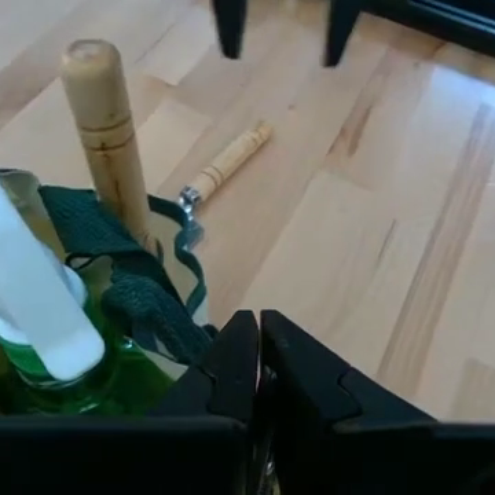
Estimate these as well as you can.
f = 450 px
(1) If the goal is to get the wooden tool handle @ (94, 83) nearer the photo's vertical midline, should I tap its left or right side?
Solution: left
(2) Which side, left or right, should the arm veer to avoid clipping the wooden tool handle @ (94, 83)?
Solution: right
